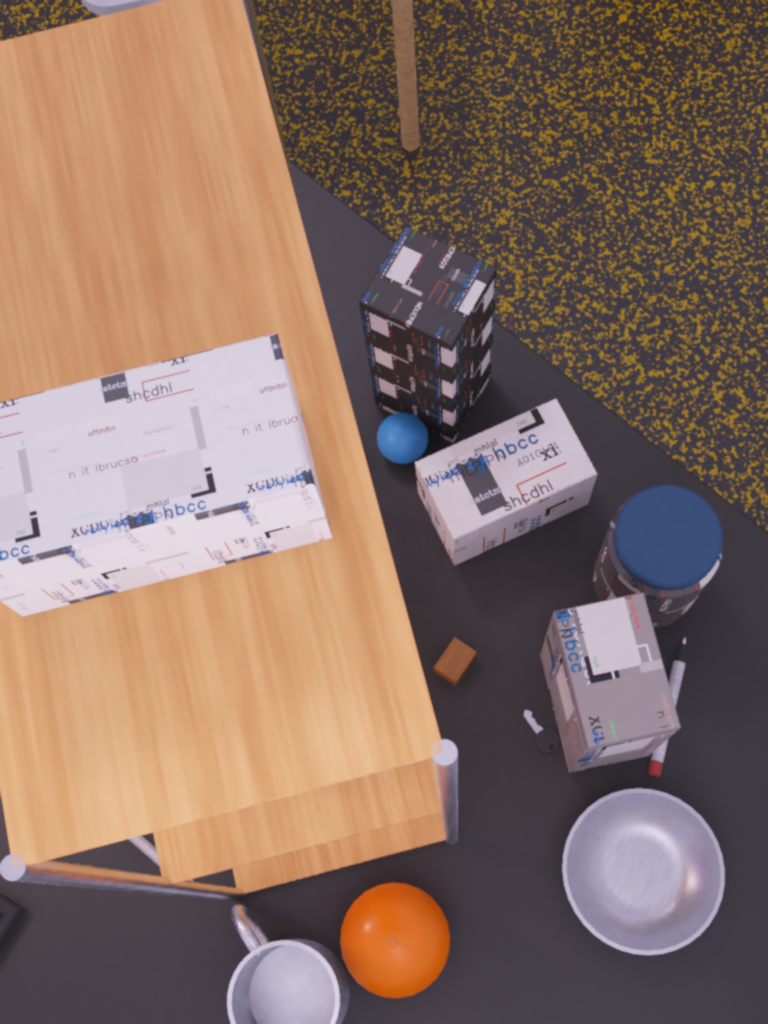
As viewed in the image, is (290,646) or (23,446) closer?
(23,446)

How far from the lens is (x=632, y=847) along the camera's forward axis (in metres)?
0.994

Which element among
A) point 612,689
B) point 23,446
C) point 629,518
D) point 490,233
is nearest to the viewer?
point 23,446

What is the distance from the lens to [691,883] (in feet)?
3.214

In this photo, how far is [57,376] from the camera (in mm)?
554

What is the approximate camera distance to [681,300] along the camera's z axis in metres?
1.952

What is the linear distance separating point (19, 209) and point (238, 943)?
2.049 feet

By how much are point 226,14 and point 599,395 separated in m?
1.366

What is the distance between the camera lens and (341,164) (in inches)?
80.92

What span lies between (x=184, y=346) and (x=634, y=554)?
0.472m

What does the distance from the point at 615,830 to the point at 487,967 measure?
0.465ft

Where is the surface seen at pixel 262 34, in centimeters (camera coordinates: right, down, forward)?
(-20.0, -78.8, 213.8)

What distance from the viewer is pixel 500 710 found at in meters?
1.035

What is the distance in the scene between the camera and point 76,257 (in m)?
0.571

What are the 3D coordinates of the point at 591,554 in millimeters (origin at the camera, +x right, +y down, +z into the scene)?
(171, 35, 1070)

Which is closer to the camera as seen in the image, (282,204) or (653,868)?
(282,204)

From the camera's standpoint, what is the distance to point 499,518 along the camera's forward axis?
1003mm
